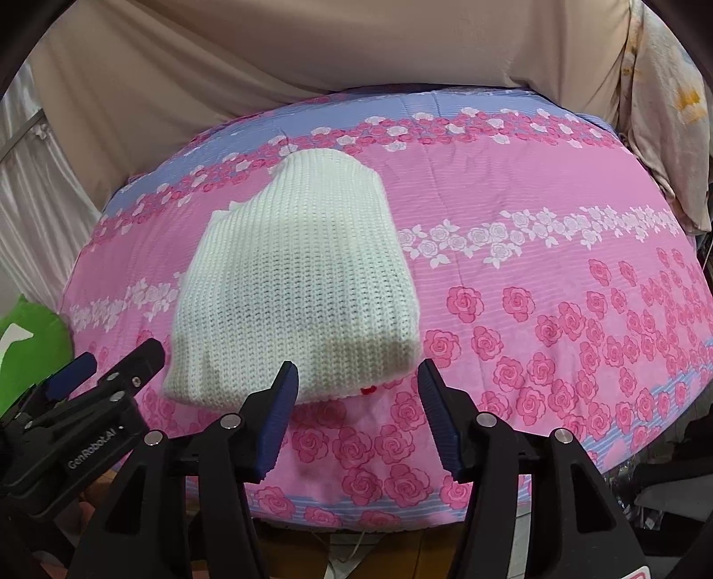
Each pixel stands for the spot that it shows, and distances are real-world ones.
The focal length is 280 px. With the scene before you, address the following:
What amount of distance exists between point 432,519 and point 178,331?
0.244 meters

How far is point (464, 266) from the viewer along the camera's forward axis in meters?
0.258

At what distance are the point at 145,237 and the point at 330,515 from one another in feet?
1.624

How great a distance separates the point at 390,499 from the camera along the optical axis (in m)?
0.171

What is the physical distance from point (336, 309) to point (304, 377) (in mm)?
46

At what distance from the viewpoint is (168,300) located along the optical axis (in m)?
0.294

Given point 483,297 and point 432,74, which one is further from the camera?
point 432,74

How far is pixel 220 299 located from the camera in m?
0.172

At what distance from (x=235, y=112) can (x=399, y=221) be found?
1.946 feet

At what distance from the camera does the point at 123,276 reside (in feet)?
1.106

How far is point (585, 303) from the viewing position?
215mm

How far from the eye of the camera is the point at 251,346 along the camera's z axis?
164mm

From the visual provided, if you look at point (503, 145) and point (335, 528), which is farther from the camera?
point (503, 145)

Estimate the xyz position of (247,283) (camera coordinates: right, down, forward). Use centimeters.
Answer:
(-7.3, -0.9, 17.3)

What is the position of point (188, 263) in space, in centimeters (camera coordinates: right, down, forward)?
(-22.6, -4.5, 31.8)

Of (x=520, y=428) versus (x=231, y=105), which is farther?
(x=231, y=105)

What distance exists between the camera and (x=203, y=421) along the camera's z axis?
218 millimetres

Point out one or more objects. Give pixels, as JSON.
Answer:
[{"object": "pale floral fabric", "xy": [669, 112]}]
